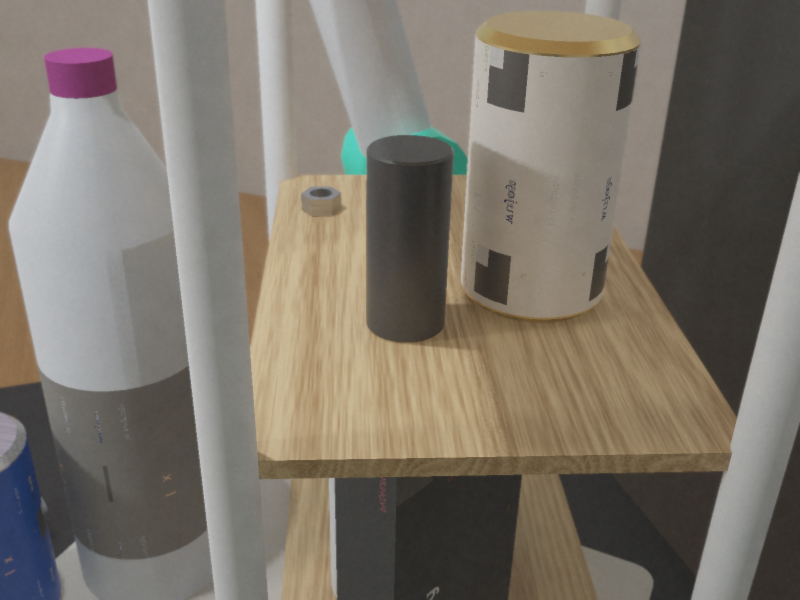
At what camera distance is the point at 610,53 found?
1.090 feet

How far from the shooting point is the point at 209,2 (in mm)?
223

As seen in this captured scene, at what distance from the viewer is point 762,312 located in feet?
2.369

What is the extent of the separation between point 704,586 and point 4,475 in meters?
0.335

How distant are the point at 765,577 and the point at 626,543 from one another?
0.270 metres

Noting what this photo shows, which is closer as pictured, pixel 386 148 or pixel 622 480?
pixel 386 148

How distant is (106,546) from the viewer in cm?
49.4

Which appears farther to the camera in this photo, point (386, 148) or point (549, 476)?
point (549, 476)

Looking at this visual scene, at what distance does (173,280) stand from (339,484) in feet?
0.432

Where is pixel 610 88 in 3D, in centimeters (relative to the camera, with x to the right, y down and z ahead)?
(8.1, -8.1, 34.0)

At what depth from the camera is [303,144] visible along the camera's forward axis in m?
2.871

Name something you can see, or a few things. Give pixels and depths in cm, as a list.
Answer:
- nut (321, 201): 48.1 cm
- cylinder (407, 236): 34.8 cm

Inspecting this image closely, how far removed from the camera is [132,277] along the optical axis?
41.8cm

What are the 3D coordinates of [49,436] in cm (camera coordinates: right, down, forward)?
(-26.1, 10.2, 65.7)

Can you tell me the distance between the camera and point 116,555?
1.629 ft

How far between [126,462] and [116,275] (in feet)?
0.361

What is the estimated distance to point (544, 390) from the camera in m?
0.344
